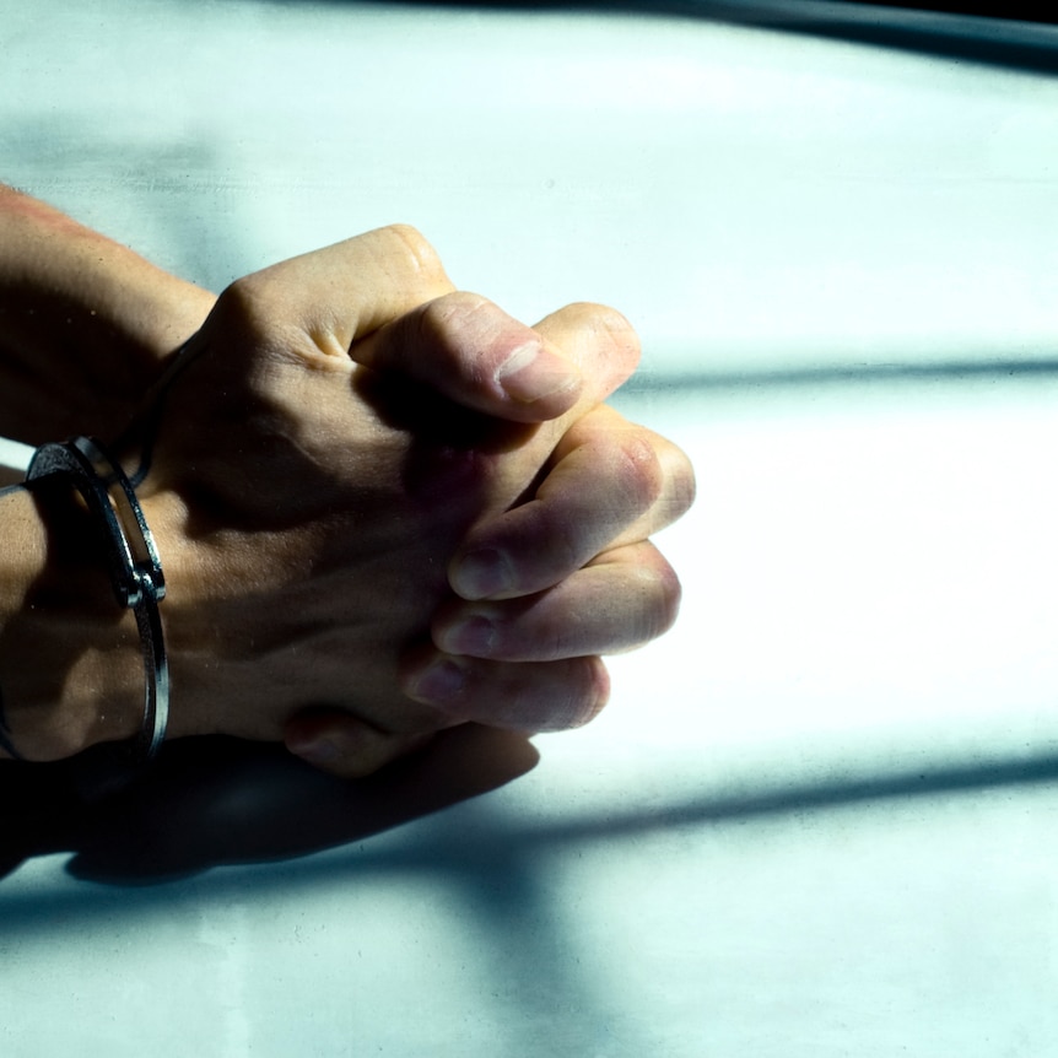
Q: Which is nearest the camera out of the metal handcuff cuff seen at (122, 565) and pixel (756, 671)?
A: The metal handcuff cuff seen at (122, 565) is in front.
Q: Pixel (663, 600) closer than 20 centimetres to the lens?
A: no
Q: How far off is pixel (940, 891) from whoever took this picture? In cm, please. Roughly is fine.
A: Around 43 centimetres.
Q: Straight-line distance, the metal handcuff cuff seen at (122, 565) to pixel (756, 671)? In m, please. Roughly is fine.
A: I'd say 0.16 metres.
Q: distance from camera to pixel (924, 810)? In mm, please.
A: It's 441 millimetres away.
